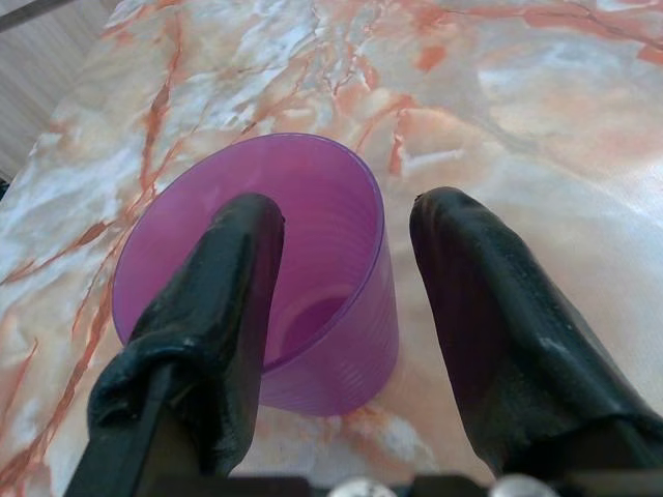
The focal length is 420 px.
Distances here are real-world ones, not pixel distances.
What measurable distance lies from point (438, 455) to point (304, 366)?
0.07m

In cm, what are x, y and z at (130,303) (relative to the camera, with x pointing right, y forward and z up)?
(-5.3, 11.0, -1.6)

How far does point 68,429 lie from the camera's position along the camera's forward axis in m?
0.18

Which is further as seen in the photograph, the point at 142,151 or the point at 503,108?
the point at 142,151

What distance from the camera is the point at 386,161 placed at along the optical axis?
0.21 m

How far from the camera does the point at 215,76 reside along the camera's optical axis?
33.7cm

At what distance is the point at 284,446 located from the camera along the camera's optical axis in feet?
0.48

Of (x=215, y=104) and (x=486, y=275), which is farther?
(x=215, y=104)

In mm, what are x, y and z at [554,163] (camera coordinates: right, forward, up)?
(97, 181, 35)

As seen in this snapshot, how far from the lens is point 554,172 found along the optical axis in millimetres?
178

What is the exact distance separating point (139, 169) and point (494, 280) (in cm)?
28.3

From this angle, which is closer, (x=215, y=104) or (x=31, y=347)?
(x=31, y=347)

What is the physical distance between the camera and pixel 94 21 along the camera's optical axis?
0.81 m

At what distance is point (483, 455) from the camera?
0.08 metres

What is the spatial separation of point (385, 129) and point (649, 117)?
11.7 centimetres

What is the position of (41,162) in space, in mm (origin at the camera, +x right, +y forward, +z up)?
(-241, 349, 68)

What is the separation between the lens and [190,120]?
30.7cm

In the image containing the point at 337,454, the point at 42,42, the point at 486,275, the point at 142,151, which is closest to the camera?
the point at 486,275

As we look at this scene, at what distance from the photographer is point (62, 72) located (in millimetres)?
889

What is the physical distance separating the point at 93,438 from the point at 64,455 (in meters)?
0.15

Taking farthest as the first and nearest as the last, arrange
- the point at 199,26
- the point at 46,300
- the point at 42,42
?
the point at 42,42
the point at 199,26
the point at 46,300

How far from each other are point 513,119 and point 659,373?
128 millimetres

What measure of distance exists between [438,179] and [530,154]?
0.136 feet
